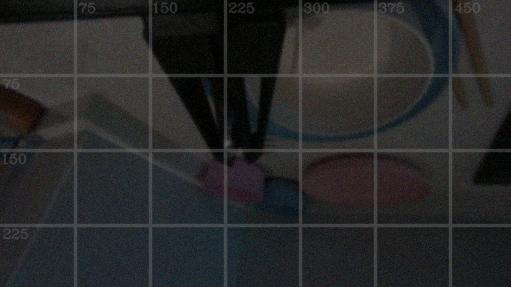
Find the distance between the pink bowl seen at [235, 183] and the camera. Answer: approx. 42.2 cm
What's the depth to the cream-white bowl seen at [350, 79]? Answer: approx. 21.9 cm
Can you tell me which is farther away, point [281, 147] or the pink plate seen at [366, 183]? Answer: the pink plate seen at [366, 183]
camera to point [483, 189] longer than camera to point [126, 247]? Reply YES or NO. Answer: YES
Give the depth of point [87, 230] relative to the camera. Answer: approx. 29.4 cm
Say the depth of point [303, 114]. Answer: approx. 21.8 cm
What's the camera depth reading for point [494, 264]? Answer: approx. 42.2 cm
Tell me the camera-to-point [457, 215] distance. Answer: approx. 45.2 cm
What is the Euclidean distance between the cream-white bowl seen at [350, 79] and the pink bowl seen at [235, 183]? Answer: approx. 26.2 cm
